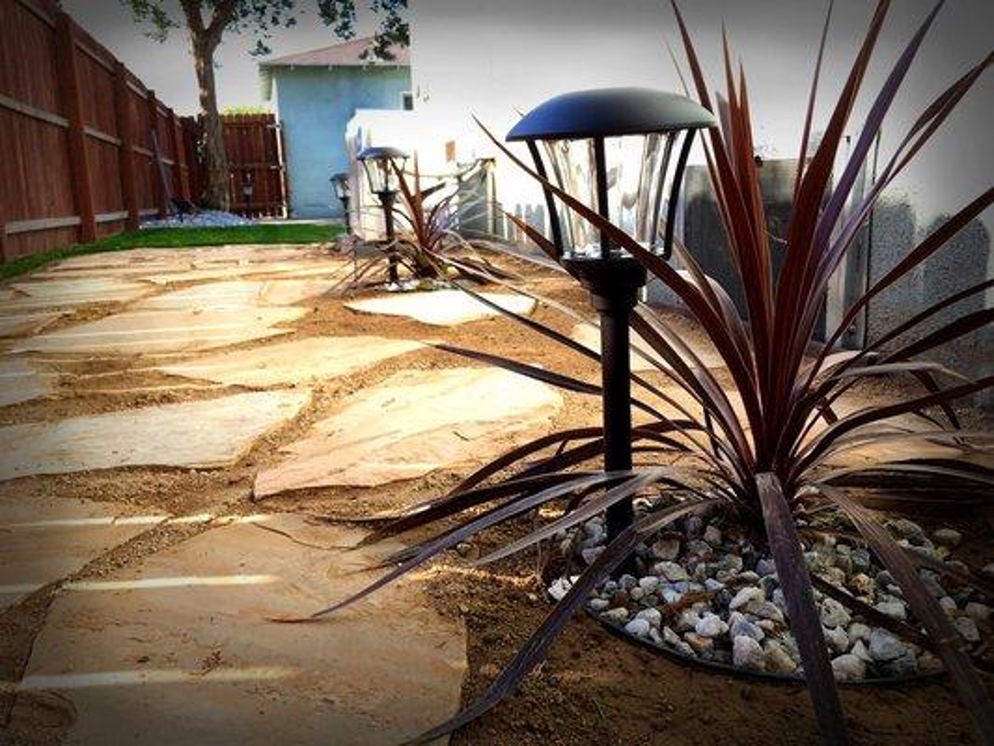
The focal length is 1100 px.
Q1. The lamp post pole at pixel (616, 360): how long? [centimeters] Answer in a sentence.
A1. Taking its longest dimension, the lamp post pole at pixel (616, 360) measures about 22.4 cm.

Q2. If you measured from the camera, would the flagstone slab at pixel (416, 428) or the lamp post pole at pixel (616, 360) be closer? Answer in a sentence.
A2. Of the flagstone slab at pixel (416, 428) and the lamp post pole at pixel (616, 360), the lower depth value goes to the lamp post pole.

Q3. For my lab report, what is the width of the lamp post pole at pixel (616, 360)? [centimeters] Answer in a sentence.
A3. The lamp post pole at pixel (616, 360) is approximately 2.1 cm in width.

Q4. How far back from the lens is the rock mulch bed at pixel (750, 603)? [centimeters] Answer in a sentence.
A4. The z-distance from the camera to the rock mulch bed at pixel (750, 603) is 86.6 cm.

